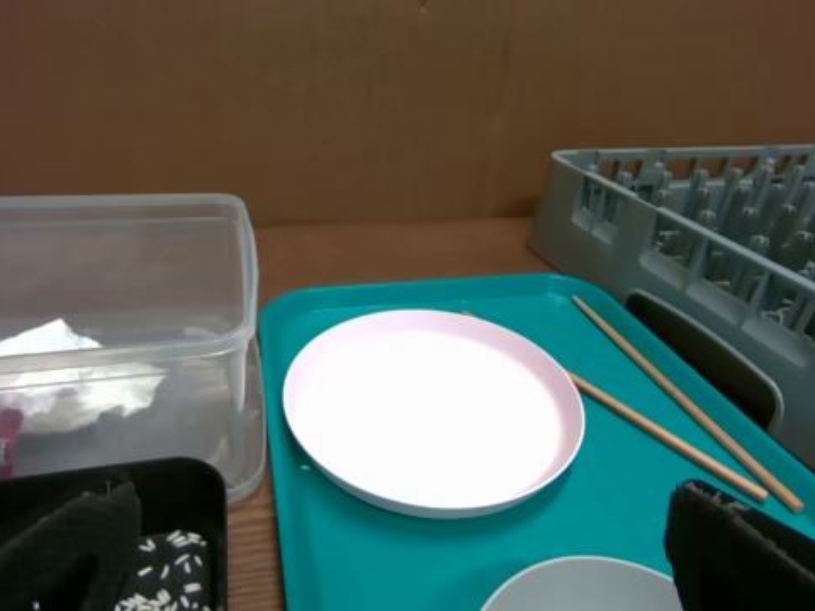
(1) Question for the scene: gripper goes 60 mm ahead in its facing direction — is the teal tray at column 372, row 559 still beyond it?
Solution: Yes.
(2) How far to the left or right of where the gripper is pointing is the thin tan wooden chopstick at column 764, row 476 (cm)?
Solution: Around 21.9 cm right.
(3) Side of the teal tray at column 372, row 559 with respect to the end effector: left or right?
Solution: Left for the teal tray at column 372, row 559.
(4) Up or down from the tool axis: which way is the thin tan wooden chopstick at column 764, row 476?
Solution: It's down in the gripper's frame.
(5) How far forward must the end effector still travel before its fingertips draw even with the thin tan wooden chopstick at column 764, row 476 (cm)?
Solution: Still 18.4 cm.
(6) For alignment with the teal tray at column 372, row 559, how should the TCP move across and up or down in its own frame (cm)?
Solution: It's 1.6 cm left and 15.7 cm down.
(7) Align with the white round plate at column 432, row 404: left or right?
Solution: Right, judging by the image.
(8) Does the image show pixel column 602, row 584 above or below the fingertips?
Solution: Pixel column 602, row 584 appears below the fingertips in the image.
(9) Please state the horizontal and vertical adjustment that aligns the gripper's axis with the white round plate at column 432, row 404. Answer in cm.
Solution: You'd move 1.7 cm right and 14.6 cm down.
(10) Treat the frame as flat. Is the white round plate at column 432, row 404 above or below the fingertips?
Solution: The white round plate at column 432, row 404 appears above the fingertips in the frame.
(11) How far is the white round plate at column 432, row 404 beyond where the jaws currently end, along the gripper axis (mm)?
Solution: Approx. 228 mm.
